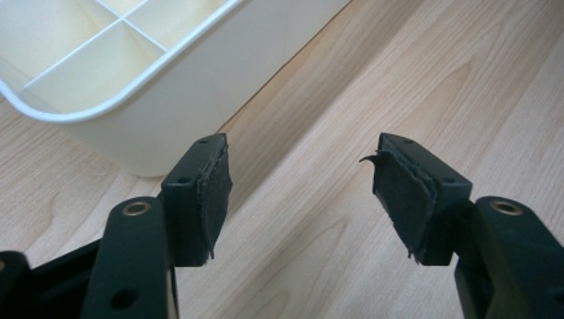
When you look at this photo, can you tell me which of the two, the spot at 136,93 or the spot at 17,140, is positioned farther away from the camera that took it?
The spot at 17,140.
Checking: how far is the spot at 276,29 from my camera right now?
15.3 cm.
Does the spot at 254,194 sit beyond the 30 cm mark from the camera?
No.
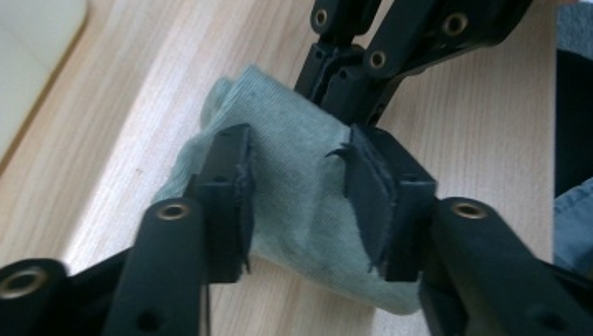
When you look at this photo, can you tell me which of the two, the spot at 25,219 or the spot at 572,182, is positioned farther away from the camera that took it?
The spot at 572,182.
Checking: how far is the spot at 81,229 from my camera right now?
13.8 cm.
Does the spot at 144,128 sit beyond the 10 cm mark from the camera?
Yes.
